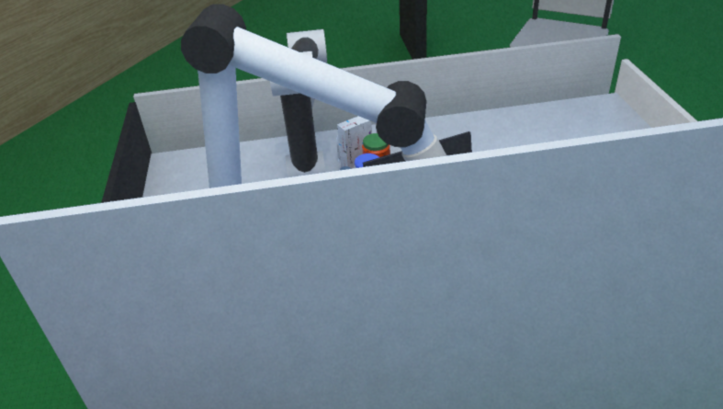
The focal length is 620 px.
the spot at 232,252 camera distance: 4 ft
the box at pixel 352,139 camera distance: 6 ft
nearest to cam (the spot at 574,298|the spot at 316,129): the spot at 574,298
